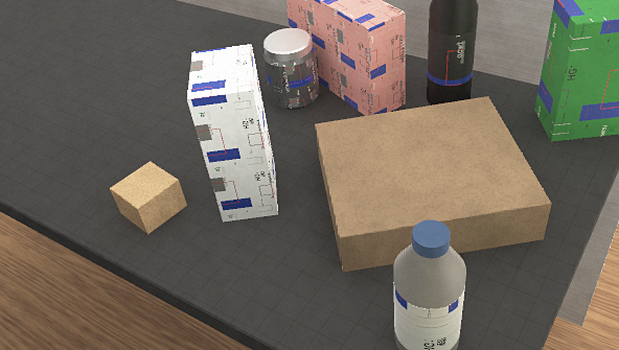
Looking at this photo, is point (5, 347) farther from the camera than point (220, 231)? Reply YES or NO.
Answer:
YES.
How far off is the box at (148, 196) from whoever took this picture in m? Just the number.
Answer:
0.715
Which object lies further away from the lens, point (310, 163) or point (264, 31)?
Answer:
point (264, 31)
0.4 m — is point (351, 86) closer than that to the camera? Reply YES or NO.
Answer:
NO.
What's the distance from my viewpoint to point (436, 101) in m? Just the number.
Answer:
0.848
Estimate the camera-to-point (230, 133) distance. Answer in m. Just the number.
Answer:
0.647
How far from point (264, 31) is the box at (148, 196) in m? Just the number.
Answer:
0.453
